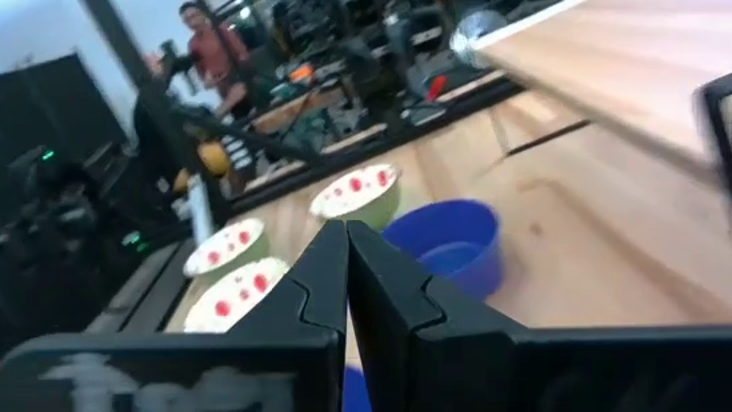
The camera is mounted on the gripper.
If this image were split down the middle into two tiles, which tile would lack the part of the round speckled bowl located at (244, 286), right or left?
right
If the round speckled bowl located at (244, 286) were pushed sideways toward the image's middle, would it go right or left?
right
